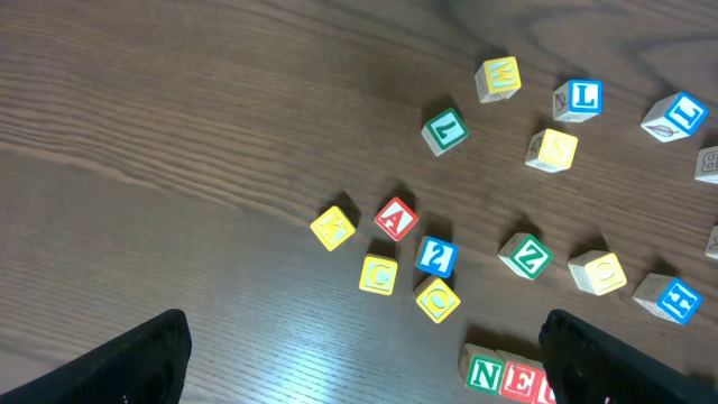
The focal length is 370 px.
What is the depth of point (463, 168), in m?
0.357
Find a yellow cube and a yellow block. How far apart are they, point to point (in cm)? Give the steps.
Yellow cube: at (332, 228), depth ≈ 32.6 cm
Yellow block: at (379, 267), depth ≈ 32.4 cm
Offset across the image ≈ 5.4 cm
Depth offset = 32.6 − 32.4 = 0.2 cm
Distance = √(offset across the image² + depth offset²) = √(5.4² + 0.2²) = 5.4 cm
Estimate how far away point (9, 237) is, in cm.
36.4
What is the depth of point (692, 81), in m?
0.357
